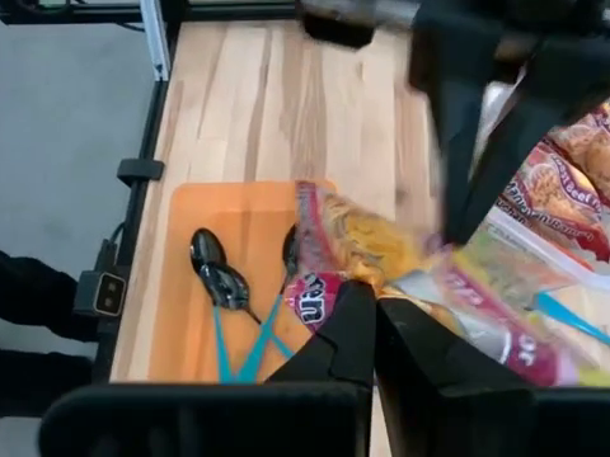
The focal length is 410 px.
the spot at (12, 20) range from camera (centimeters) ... 68.1
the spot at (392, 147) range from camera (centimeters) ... 53.4
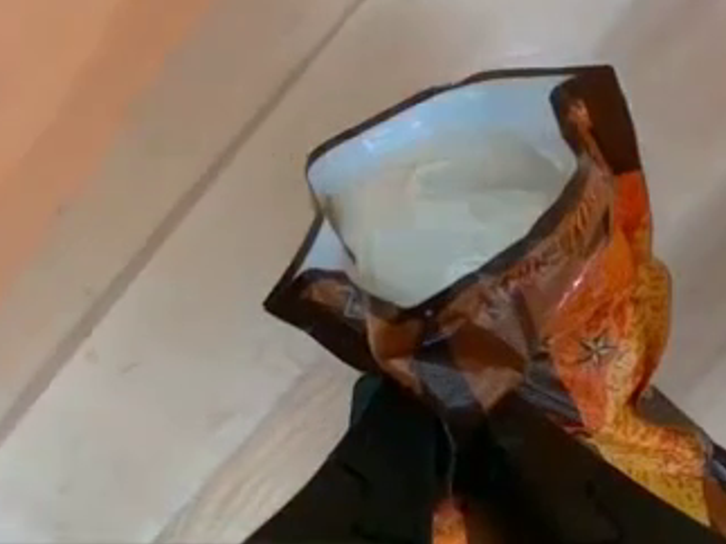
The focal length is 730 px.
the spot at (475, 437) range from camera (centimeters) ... 8.5
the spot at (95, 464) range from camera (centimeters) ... 17.8
